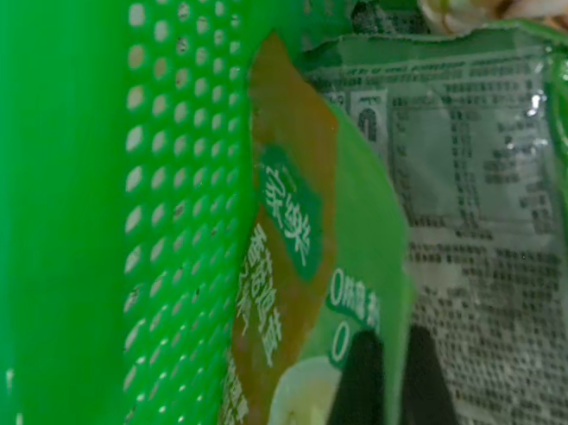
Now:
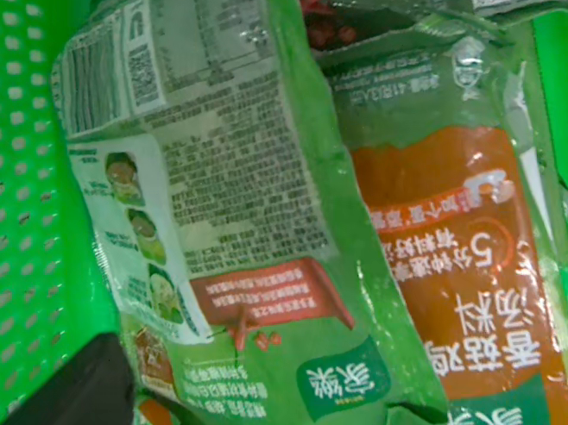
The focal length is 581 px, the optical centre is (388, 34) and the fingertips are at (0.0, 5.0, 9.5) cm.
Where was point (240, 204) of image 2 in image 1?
[478, 387]
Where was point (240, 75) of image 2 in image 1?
[502, 239]
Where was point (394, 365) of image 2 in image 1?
out of view
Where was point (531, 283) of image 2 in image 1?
out of view
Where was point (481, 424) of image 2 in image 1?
out of view
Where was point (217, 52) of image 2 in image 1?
[476, 204]
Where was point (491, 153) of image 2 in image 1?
out of view
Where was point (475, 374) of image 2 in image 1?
out of view
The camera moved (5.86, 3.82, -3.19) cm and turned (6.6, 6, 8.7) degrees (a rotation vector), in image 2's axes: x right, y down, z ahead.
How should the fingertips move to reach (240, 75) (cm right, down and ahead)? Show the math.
Match in image 1: (502, 239)
Lens distortion: small
With the camera's turn undone = (502, 239) rotated by (-6.6, -6, -8.7) degrees = (479, 297)
Disparity in x = 479 - 240 = 239 px
Pixels from centre = 479 - 388 = 91 px
Depth = (focal length × move right - pixels from centre × move ahead) / disparity = (581 × 5.86 - 91 × (-3.19)) / 239 = (3404.66 - (-290.29)) / 239 = 3694.95 / 239 = 15.5 cm
Right of the camera = (x - centre x) × depth / focal length = (240 - 388) × 15.5 / 581 = -3.9 cm
Down from the camera = (y - centre y) × depth / focal length = (75 - 34) × 15.5 / 581 = 1.1 cm
From the fingertips = (right, down, depth) - fingertips = (-3.9, 1.1, 15.5) - (0.0, 5.0, 9.5) = (-3.9, -3.9, 6.0) cm
Between the fingers? no
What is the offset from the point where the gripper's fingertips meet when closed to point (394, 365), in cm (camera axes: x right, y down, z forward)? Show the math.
Match in image 1: out of view, so can't triangulate
Depth by eye ≈ 14.4 cm
Right of the camera ≈ 0.1 cm
Down from the camera ≈ 7.7 cm
From the fingertips = (right, down, depth) - fingertips = (0.1, 7.7, 14.4) - (0.0, 5.0, 9.5) = (0.1, 2.7, 4.9) cm
Between the fingers? no
